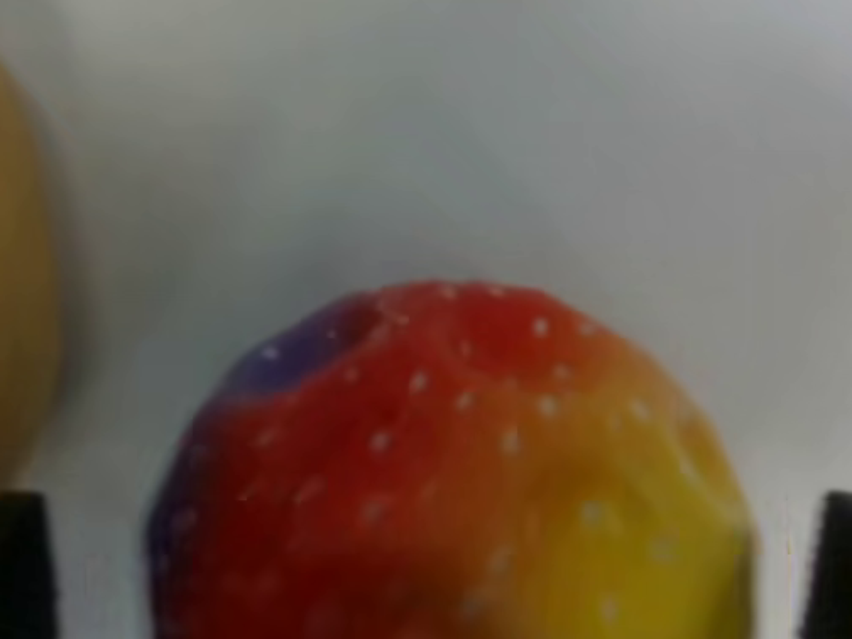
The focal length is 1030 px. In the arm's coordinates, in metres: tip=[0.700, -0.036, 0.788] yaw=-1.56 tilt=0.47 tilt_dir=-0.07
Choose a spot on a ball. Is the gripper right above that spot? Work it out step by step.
Ball: at (460, 499)
Going straight down, the gripper lands at: (434, 568)
Offset right in the picture ≈ -0.001 m
Offset up in the picture ≈ 0.011 m
Picture right, in the arm's axes = (cos(yaw), sin(yaw)) = (cos(-1.56), sin(-1.56)) = (0.011, -1.000)
Picture up, in the arm's axes = (-sin(yaw), cos(yaw)) = (1.000, 0.011)
Move = offset right · picture right + offset up · picture up = -0.001 · (0.011, -1.000) + 0.011 · (1.000, 0.011) = (0.011, 0.001) m
Goal = tip + move = (0.700, -0.036) + (0.011, 0.001) = (0.711, -0.035) m
Distance to move = √(0.011² + 0.001²) = 0.011 m
Lined up (within 0.02 m)? 0.011 < 0.02, so yes
